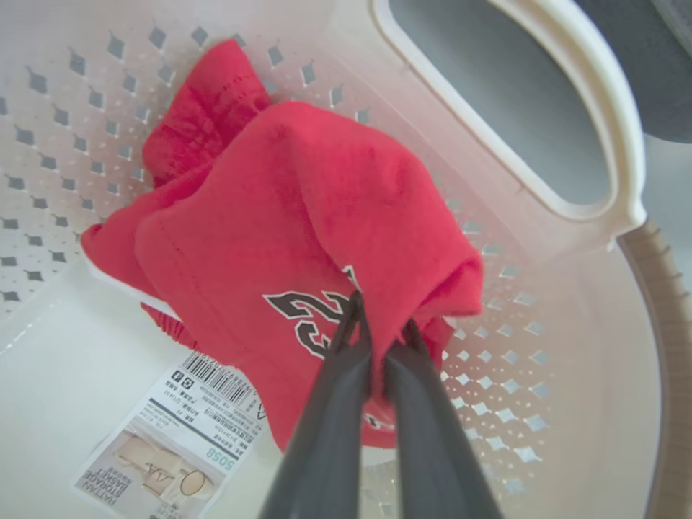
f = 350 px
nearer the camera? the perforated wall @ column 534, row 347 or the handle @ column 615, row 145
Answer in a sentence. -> From the camera's viewpoint, the closer of the perforated wall @ column 534, row 347 and the handle @ column 615, row 145 is the handle.
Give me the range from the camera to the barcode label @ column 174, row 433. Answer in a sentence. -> The distance between the lens and the barcode label @ column 174, row 433 is 18.9 cm.
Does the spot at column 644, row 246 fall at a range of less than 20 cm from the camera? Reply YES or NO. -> YES
